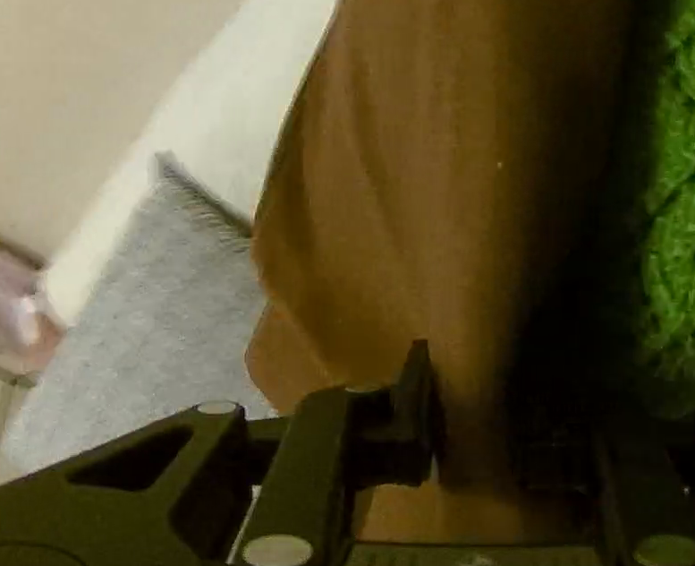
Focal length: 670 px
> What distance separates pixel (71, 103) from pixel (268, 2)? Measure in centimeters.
35.9 centimeters
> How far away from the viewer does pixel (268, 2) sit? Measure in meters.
0.660 meters
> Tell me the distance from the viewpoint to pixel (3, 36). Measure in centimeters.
75.1 centimeters
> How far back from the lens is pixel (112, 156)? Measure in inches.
36.6 inches
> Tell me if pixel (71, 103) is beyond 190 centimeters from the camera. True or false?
false
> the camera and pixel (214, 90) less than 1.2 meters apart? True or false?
true
